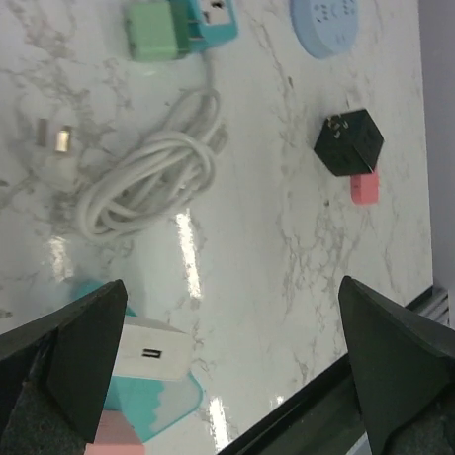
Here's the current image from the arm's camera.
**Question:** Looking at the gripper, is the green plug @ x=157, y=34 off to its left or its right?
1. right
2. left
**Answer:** 2

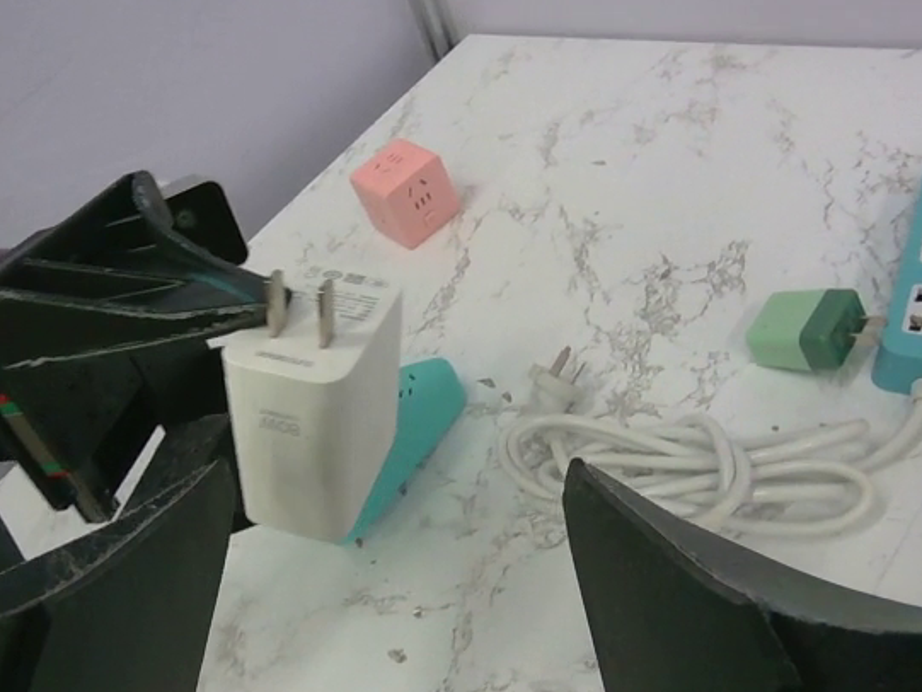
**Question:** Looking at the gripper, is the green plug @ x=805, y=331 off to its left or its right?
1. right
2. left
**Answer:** 1

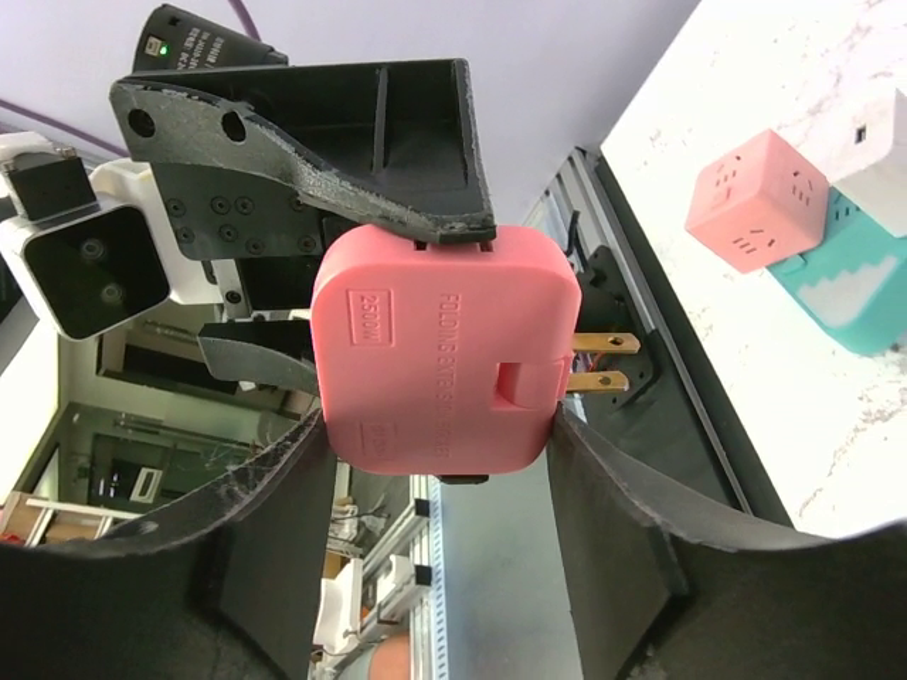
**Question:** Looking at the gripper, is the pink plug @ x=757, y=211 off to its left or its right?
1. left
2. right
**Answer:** 2

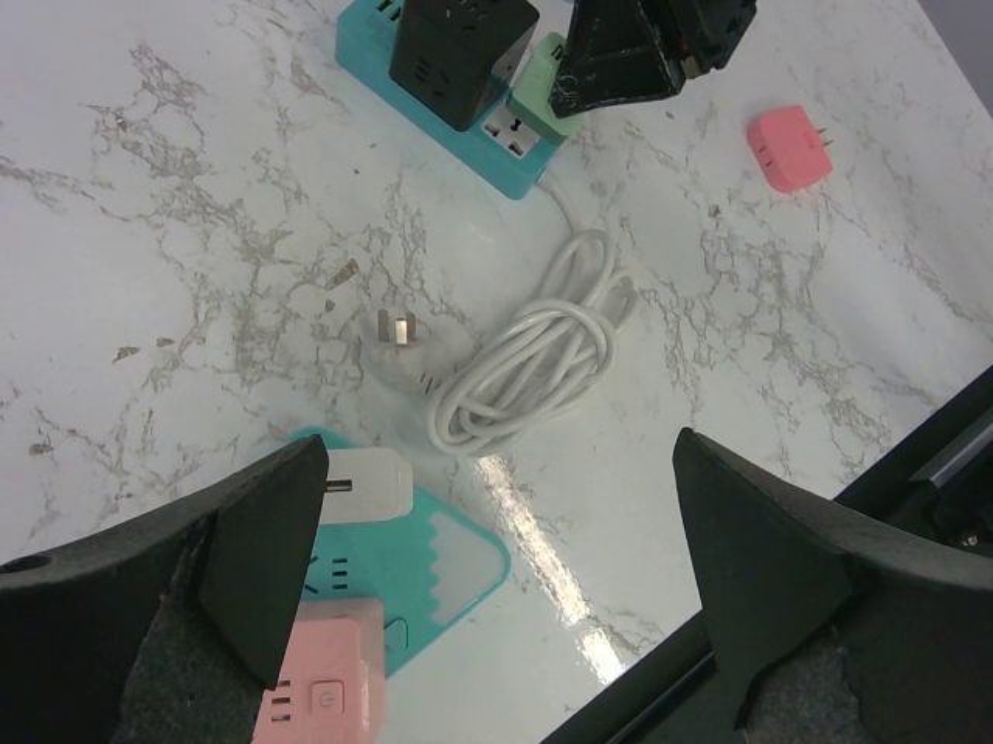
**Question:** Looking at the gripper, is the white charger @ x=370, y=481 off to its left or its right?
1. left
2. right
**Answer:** 1

